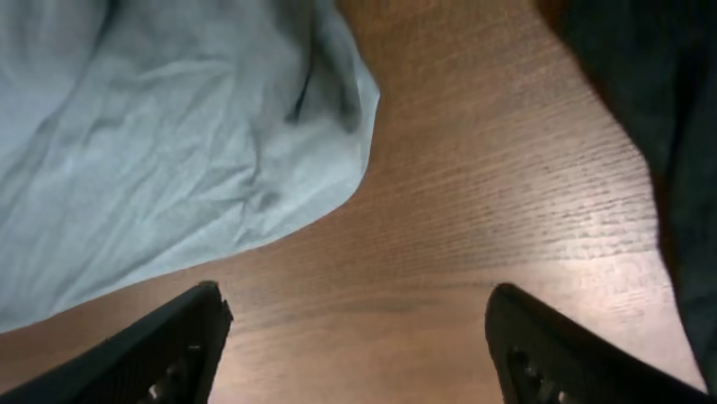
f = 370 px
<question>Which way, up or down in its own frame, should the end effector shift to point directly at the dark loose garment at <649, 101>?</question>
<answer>up</answer>
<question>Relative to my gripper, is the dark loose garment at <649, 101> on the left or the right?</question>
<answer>right</answer>
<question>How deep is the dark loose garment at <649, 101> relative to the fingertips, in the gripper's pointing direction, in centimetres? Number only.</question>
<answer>6.5</answer>
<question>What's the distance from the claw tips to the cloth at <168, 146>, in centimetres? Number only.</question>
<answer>13.3</answer>
